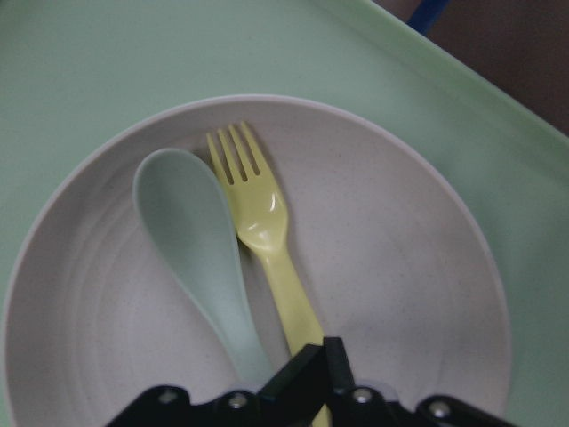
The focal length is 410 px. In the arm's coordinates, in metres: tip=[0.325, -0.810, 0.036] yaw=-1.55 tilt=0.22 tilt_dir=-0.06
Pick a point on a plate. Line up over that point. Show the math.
Plate: pixel (392, 257)
Spot straight below the gripper: (311, 347)
Error right in the picture ≈ 0.038 m
Error up in the picture ≈ 0.041 m
Picture right, in the arm's axes = (cos(yaw), sin(yaw)) = (cos(-1.55), sin(-1.55)) = (0.021, -1.000)
Picture up, in the arm's axes = (-sin(yaw), cos(yaw)) = (1.000, 0.021)
Move = error right · picture right + error up · picture up = 0.038 · (0.021, -1.000) + 0.041 · (1.000, 0.021) = (0.042, -0.037) m
Target = tip + move = (0.325, -0.810) + (0.042, -0.037) = (0.367, -0.847) m
Length of the move = √(0.042² + (-0.037)²) = 0.056 m
Lined up before moving (within 0.02 m)? 0.056 ≥ 0.02, so no
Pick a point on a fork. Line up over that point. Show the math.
Fork: pixel (258, 205)
Spot straight below the gripper: (311, 347)
Error right in the picture ≈ -0.023 m
Error up in the picture ≈ 0.065 m
Picture right, in the arm's axes = (cos(yaw), sin(yaw)) = (cos(-1.55), sin(-1.55)) = (0.021, -1.000)
Picture up, in the arm's axes = (-sin(yaw), cos(yaw)) = (1.000, 0.021)
Move = error right · picture right + error up · picture up = -0.023 · (0.021, -1.000) + 0.065 · (1.000, 0.021) = (0.065, 0.024) m
Target = tip + move = (0.325, -0.810) + (0.065, 0.024) = (0.390, -0.786) m
Length of the move = √(0.065² + 0.024²) = 0.069 m
Lined up before moving (within 0.02 m)? 0.069 ≥ 0.02, so no
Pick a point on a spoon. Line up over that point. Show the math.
Spoon: pixel (180, 204)
Spot straight below the gripper: (311, 347)
Error right in the picture ≈ -0.059 m
Error up in the picture ≈ 0.067 m
Picture right, in the arm's axes = (cos(yaw), sin(yaw)) = (cos(-1.55), sin(-1.55)) = (0.021, -1.000)
Picture up, in the arm's axes = (-sin(yaw), cos(yaw)) = (1.000, 0.021)
Move = error right · picture right + error up · picture up = -0.059 · (0.021, -1.000) + 0.067 · (1.000, 0.021) = (0.066, 0.060) m
Target = tip + move = (0.325, -0.810) + (0.066, 0.060) = (0.391, -0.750) m
Length of the move = √(0.066² + 0.060²) = 0.089 m
Lined up before moving (within 0.02 m)? 0.089 ≥ 0.02, so no
